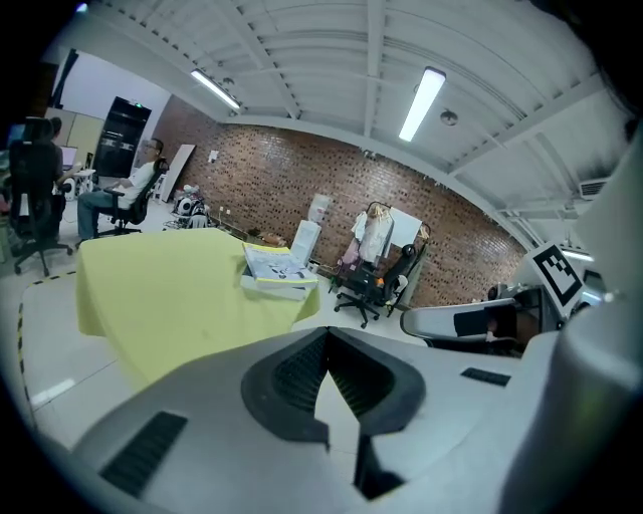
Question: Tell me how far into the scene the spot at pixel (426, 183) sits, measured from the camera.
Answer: about 2.30 metres

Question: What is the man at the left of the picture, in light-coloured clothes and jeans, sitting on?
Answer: He is sitting on a black office chair.

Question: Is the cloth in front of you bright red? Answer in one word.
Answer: No

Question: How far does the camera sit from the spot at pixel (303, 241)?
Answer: about 2.46 metres

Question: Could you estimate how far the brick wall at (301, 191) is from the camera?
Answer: about 2.67 metres

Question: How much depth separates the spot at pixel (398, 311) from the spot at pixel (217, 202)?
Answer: about 0.42 metres

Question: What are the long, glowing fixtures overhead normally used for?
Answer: They are used to light up the room.

